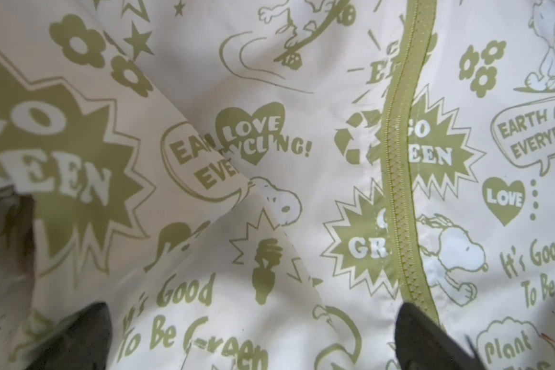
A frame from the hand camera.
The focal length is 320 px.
Question: distance camera the rumpled cream-white fabric jacket @ (243, 58)
Answer: Around 6.1 in.

Question: What is the lateral distance, with direction, from the gripper tips to the rumpled cream-white fabric jacket @ (243, 58)?
Answer: Left 0.2 in.

Question: From the hand camera, give the rumpled cream-white fabric jacket @ (243, 58)'s vertical offset from the gripper centerline.
Answer: Up 2.0 in.

